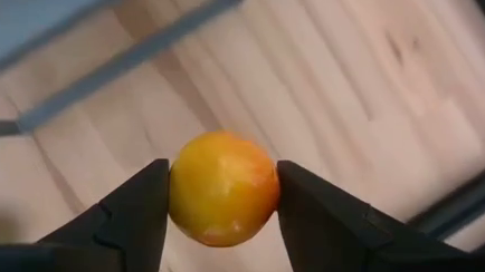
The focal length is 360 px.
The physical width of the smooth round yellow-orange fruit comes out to 1.2 inches.
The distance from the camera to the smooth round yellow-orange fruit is 3.7 inches.
